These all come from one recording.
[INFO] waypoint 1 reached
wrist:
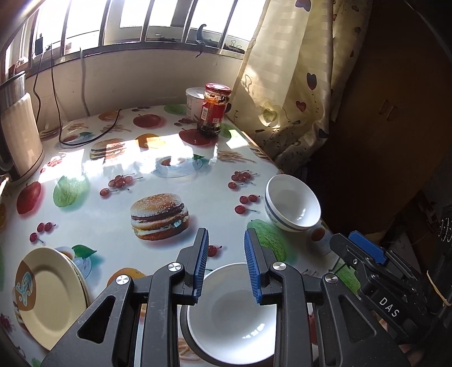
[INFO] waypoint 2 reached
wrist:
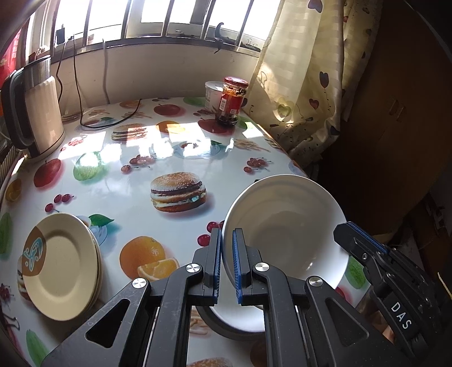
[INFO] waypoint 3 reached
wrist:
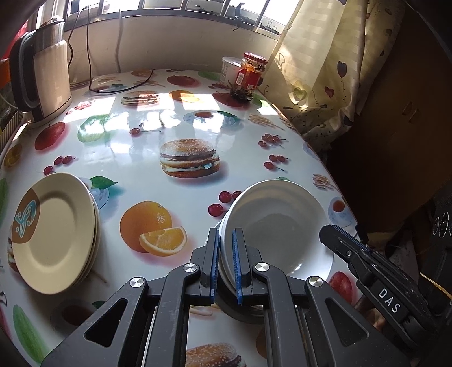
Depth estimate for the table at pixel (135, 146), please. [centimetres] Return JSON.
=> {"result_cm": 24.4}
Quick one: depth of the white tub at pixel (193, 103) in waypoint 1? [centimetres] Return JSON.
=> {"result_cm": 43.5}
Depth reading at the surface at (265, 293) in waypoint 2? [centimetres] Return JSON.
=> {"result_cm": 6.3}
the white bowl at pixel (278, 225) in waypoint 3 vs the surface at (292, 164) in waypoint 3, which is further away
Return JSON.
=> {"result": "surface at (292, 164) in waypoint 3"}
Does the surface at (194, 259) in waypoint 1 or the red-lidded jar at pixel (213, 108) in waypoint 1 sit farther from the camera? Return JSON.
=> {"result": "red-lidded jar at pixel (213, 108) in waypoint 1"}
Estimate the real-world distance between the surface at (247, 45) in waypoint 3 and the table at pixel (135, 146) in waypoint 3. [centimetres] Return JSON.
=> {"result_cm": 57.5}
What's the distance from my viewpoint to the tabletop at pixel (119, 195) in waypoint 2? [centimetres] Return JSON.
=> {"result_cm": 24.5}
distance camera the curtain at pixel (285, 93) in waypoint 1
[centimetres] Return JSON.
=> {"result_cm": 48.3}
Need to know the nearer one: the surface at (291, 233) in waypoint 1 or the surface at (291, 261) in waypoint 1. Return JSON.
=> {"result": "surface at (291, 261) in waypoint 1"}
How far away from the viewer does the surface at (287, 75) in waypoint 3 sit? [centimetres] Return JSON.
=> {"result_cm": 48.7}
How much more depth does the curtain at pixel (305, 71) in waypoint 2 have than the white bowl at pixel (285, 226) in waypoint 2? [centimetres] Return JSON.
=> {"result_cm": 28.5}
